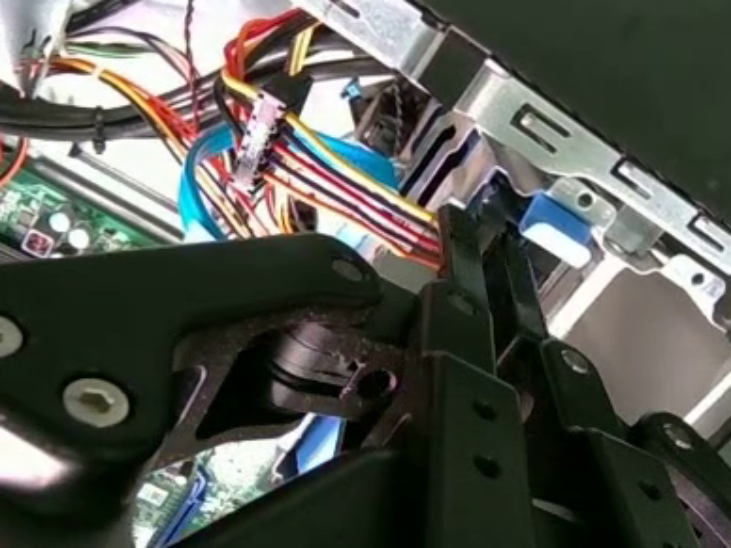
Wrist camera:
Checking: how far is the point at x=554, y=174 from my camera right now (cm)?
Around 16.8 centimeters.

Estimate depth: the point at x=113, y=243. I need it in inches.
It's about 13.0 inches away.

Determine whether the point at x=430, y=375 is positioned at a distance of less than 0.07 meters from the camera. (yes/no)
no

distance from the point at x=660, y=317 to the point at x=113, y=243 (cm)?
Around 22.6 centimeters, point to point.

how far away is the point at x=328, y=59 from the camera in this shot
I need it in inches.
9.5 inches from the camera.

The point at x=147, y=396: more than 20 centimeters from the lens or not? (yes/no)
no

